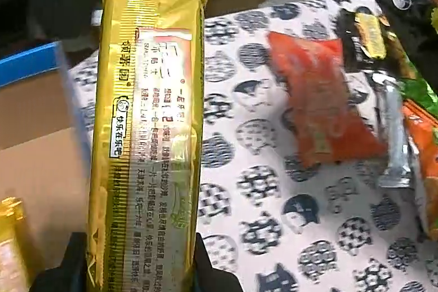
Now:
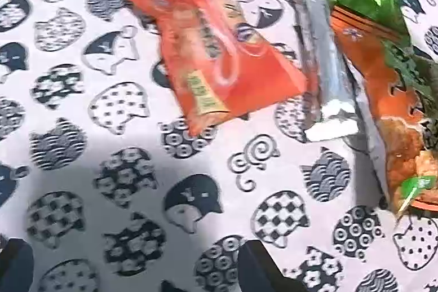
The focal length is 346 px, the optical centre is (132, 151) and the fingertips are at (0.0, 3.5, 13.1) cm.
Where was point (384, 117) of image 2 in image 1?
[429, 177]
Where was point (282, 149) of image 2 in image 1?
[359, 190]
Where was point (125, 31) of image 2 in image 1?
[264, 82]
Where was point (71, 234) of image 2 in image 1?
[219, 216]
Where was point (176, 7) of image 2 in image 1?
[308, 75]
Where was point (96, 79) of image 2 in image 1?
[241, 111]
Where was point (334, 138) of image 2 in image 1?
[394, 188]
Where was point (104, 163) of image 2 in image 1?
[244, 172]
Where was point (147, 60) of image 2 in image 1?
[278, 108]
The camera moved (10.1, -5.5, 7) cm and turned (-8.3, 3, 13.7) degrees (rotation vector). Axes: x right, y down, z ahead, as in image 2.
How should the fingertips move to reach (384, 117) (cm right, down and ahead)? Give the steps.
Same point in image 1: (429, 177)
Lens distortion: too large to triangulate
Depth ≈ 17.9 cm
Right of the camera ≈ 16.2 cm
Down from the camera ≈ -2.2 cm
Offset = (right, down, depth) - fingertips = (16.2, -2.2, 17.9) - (0.0, 3.5, 13.1) = (16.2, -5.7, 4.8) cm
Would closing now pinch that exact spot? no
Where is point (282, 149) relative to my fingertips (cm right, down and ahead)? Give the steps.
Same point in image 1: (359, 190)
Lens distortion: too large to triangulate
Depth ≈ 22.7 cm
Right of the camera ≈ 10.5 cm
Down from the camera ≈ -0.2 cm
Offset = (right, down, depth) - fingertips = (10.5, -0.2, 22.7) - (0.0, 3.5, 13.1) = (10.5, -3.7, 9.6) cm
Would closing now pinch that exact spot? no
